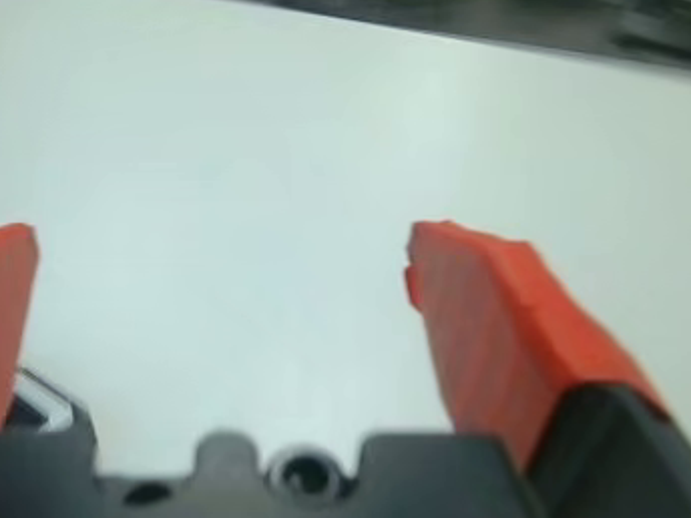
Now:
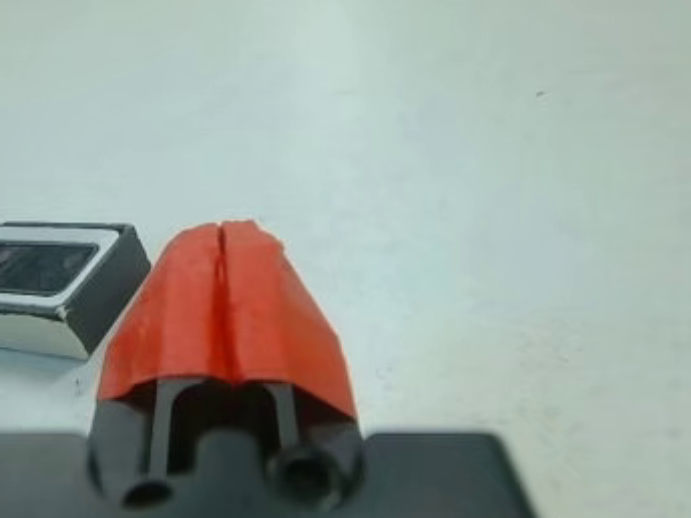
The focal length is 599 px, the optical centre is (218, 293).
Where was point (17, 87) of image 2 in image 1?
[84, 116]
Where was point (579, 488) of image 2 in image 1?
out of view
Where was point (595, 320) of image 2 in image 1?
out of view
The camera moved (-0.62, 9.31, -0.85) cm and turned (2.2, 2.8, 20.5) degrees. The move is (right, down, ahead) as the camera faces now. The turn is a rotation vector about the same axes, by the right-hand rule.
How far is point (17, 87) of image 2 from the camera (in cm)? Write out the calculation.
Match in image 1: (84, 116)
Lens distortion: small
Corrected for the turn = (84, 116) rotated by (-2.2, -2.8, -20.5) degrees = (5, 201)
Parallax in y = 201 - 87 = 114 px
Pixels from centre = 201 - 293 = -92 px
Depth = (focal length * move down - pixels from centre * move ahead) / parallax = (599 * 9.31 - (-92) * (-0.85)) / 114 = (5576.69 - 78.2) / 114 = 5498.49 / 114 = 48.2 cm
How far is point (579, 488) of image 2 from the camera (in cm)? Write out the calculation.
Match in image 1: out of view, so can't triangulate
Depth ~ 12.0 cm
